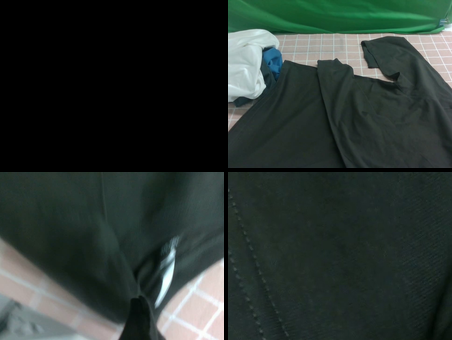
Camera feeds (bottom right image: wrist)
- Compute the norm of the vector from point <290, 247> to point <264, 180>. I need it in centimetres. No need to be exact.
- 3 cm
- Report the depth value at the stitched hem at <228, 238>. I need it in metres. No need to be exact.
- 0.17 m
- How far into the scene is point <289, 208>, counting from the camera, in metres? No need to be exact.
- 0.17 m
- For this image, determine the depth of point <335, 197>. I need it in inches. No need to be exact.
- 6 in
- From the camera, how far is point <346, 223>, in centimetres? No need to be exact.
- 16 cm
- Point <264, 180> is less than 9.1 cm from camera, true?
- no
